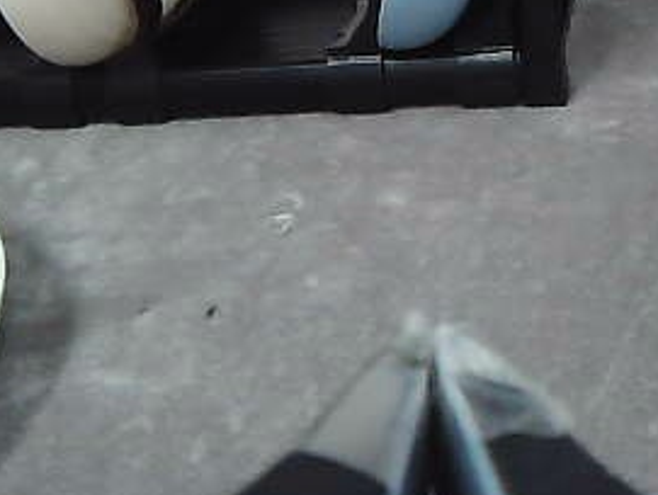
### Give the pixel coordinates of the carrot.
Not in the image

### What's the 3D distance pixel (x=600, y=285) to pixel (x=115, y=78)? (Unit: centimetres)
23.2 cm

### At which pixel can you see the rack, and how far away, in centimetres?
(x=273, y=47), 47.3 cm

